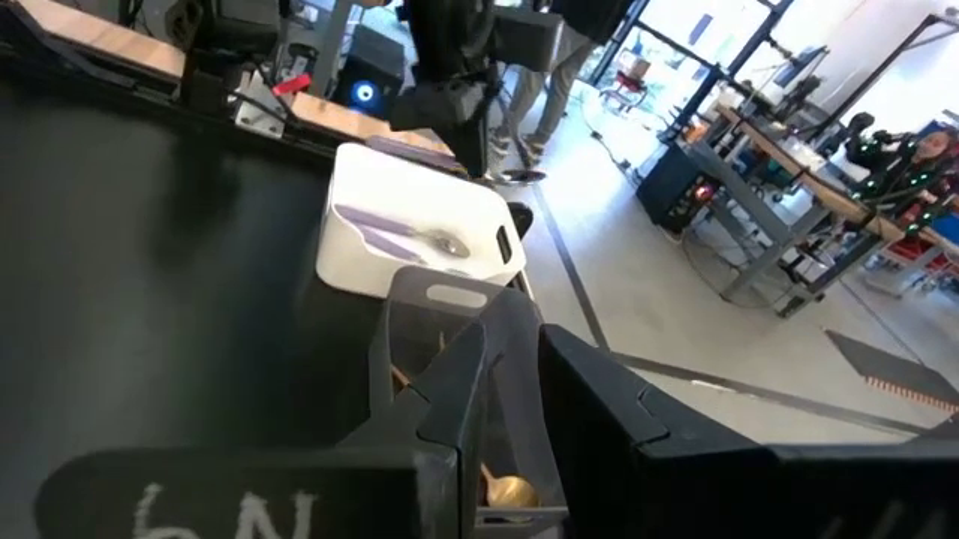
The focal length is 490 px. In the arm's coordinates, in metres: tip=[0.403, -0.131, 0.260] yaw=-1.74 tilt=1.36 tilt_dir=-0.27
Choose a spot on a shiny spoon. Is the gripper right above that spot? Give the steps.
Shiny spoon: pixel (511, 493)
Spot straight below the gripper: below the picture
Gap right in the picture ≈ 0.131 m
Gap up in the picture ≈ 0.124 m
Picture right, in the arm's axes = (cos(yaw), sin(yaw)) = (cos(-1.74), sin(-1.74)) = (-0.168, -0.986)
Picture up, in the arm's axes = (-sin(yaw), cos(yaw)) = (0.986, -0.168)
Move = gap right × picture right + gap up × picture up = 0.131 × (-0.168, -0.986) + 0.124 × (0.986, -0.168) = (0.100, -0.150) m
Target = tip + move = (0.403, -0.131) + (0.100, -0.150) = (0.503, -0.281) m
Length of the move = √(0.100² + (-0.150)²) = 0.180 m
Lined up (within 0.02 m)? 0.180 ≥ 0.02, so no
